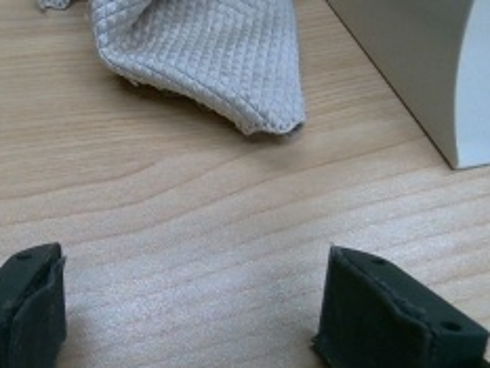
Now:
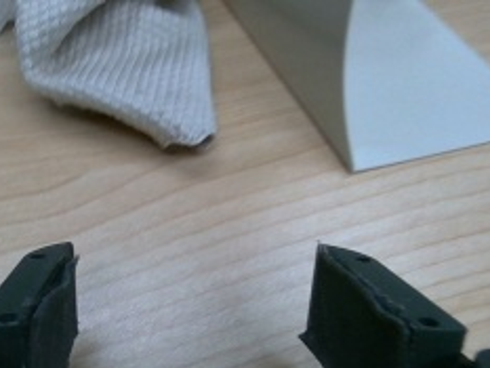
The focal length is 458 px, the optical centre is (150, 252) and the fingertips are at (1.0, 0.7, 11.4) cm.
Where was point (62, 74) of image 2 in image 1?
[139, 52]
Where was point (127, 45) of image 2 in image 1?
[208, 20]
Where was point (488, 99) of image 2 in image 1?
out of view
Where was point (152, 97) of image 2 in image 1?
[238, 80]
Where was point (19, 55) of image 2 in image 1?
[95, 30]
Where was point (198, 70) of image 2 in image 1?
[287, 50]
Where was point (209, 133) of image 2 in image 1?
[299, 121]
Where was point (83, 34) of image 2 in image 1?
[160, 8]
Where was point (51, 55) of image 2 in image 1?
[127, 30]
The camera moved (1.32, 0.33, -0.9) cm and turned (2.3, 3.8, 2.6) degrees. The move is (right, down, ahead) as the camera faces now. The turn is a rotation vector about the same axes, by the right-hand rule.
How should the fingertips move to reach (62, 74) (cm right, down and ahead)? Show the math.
Match in image 1: (139, 52)
Lens distortion: small
Without the rotation = (139, 52) rotated by (-2.3, -3.8, -2.6) degrees = (100, 74)
Parallax in x = 100 - 62 = 38 px
Pixels from centre = 100 - 150 = -50 px
Depth = (focal length * move right - pixels from centre * move ahead) / parallax = (458 * 1.32 - (-50) * (-0.9)) / 38 = (604.56 - 45) / 38 = 559.56 / 38 = 14.7 cm
Right of the camera = (x - centre x) * depth / focal length = (62 - 150) * 14.7 / 458 = -2.8 cm
Down from the camera = (y - centre y) * depth / focal length = (74 - 252) * 14.7 / 458 = -5.7 cm
Offset = (right, down, depth) - fingertips = (-2.8, -5.7, 14.7) - (1.0, 0.7, 11.4) = (-3.8, -6.4, 3.3) cm
Between the fingers? no
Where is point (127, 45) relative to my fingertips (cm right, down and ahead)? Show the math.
Match in image 1: (208, 20)
Lens distortion: small
Without the rotation = (208, 20) rotated by (-2.3, -3.8, -2.6) degrees = (167, 42)
Parallax in x = 167 - 127 = 40 px
Pixels from centre = 167 - 150 = 17 px
Depth = (focal length * move right - pixels from centre * move ahead) / parallax = (458 * 1.32 - 17 * (-0.9)) / 40 = (604.56 - (-15.3)) / 40 = 619.86 / 40 = 15.5 cm
Right of the camera = (x - centre x) * depth / focal length = (127 - 150) * 15.5 / 458 = -0.8 cm
Down from the camera = (y - centre y) * depth / focal length = (45 - 252) * 15.5 / 458 = -7.0 cm
Offset = (right, down, depth) - fingertips = (-0.8, -7.0, 15.5) - (1.0, 0.7, 11.4) = (-1.8, -7.7, 4.1) cm
Between the fingers? no
